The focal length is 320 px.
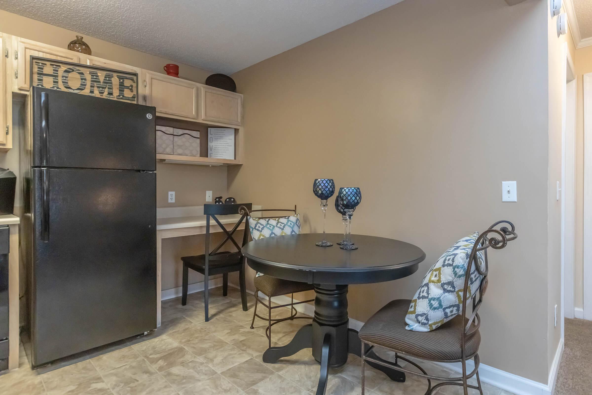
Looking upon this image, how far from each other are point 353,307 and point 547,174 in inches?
60.4

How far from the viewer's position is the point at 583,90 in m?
2.59

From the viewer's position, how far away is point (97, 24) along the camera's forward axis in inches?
98.2

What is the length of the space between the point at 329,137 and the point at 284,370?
1721 mm

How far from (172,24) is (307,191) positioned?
171cm

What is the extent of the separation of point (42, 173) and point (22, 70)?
0.83 metres

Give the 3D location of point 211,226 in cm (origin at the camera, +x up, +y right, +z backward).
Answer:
(-26, -76, -284)

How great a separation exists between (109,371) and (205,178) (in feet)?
6.66

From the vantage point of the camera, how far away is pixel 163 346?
2.20 meters

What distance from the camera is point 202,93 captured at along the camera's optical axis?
10.2ft

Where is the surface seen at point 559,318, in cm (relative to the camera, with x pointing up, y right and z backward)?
(-76, 164, -199)

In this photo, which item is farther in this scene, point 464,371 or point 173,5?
point 173,5

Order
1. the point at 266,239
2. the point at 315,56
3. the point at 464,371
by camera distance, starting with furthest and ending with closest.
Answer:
the point at 315,56 → the point at 266,239 → the point at 464,371

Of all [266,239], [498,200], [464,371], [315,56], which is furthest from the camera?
[315,56]

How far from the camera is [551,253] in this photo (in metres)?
1.71

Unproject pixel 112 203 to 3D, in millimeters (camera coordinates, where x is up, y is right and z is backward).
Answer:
(-42, -1228, -2127)

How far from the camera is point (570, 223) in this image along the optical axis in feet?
8.72

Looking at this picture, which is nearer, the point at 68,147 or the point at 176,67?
the point at 68,147

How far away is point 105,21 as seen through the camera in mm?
2447

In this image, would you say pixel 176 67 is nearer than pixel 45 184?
No

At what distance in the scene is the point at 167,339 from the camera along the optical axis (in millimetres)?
2297

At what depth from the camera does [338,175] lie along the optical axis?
2.55 meters

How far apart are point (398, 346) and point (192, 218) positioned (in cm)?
235
